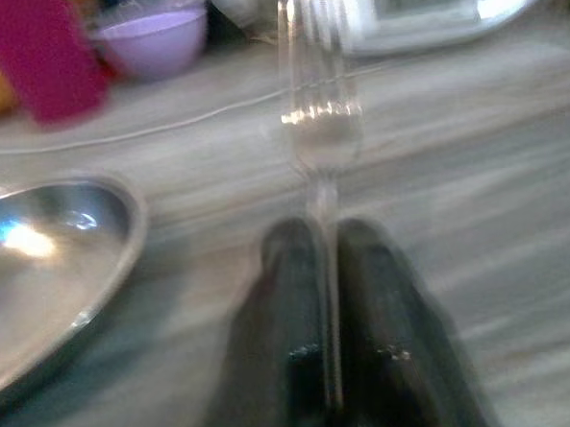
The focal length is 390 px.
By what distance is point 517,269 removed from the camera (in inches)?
6.29

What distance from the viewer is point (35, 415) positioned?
0.14 m

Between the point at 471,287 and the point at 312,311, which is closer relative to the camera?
the point at 312,311

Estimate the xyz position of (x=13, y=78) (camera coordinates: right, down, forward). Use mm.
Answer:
(-264, -132, 378)

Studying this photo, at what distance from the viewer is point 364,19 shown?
1.278 ft

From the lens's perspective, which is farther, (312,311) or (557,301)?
(557,301)

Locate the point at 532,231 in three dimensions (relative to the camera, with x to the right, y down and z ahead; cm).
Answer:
(11.3, 0.8, 17.7)

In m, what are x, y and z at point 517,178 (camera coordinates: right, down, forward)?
(0.128, -0.019, 0.211)

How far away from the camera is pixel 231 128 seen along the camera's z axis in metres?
0.33

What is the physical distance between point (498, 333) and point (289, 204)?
0.402 ft

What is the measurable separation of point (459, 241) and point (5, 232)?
0.794ft

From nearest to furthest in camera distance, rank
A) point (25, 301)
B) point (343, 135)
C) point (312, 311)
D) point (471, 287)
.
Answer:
point (312, 311)
point (343, 135)
point (471, 287)
point (25, 301)

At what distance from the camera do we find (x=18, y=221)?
221 millimetres

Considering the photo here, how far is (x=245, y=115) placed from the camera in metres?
0.35

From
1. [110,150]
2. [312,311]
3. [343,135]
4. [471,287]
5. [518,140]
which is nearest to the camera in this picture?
[312,311]

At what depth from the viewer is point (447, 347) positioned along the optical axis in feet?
0.20

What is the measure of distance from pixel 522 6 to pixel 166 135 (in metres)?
0.36

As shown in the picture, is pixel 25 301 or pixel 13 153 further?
pixel 13 153

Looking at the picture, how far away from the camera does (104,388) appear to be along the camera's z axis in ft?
0.47

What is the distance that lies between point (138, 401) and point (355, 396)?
106 mm

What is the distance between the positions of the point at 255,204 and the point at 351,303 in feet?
0.55

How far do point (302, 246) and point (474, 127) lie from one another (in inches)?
9.23

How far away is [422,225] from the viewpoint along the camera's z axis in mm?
193
